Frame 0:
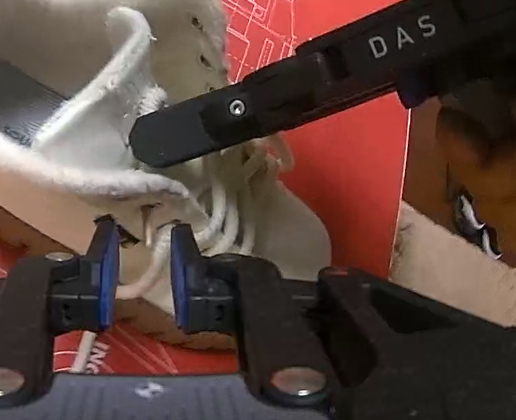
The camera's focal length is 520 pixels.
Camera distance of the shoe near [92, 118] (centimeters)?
16.8 centimeters
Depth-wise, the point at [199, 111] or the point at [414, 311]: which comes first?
the point at [414, 311]
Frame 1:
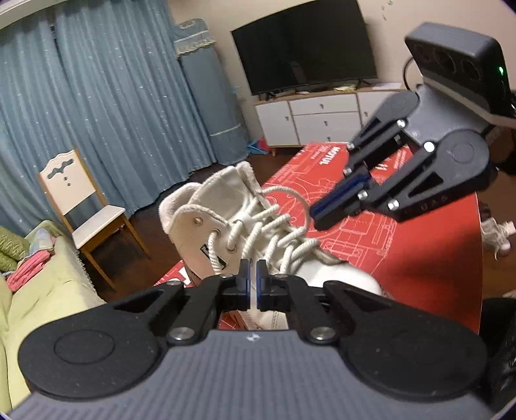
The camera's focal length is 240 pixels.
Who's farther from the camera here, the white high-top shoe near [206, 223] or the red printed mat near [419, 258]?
the red printed mat
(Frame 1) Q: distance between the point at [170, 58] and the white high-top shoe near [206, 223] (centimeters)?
273.2 centimeters
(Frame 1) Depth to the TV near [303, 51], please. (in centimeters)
168.3 centimeters
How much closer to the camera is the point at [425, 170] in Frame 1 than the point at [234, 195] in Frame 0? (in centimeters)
9.8 centimeters
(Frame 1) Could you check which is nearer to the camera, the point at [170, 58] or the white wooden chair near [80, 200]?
the white wooden chair near [80, 200]
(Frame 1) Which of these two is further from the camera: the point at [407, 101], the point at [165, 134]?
the point at [165, 134]
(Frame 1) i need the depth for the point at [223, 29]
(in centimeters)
202.1 centimeters
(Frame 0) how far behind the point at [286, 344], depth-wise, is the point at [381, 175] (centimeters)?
34.0 centimeters
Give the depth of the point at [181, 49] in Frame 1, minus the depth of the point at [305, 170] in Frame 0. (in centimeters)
168.1 centimeters
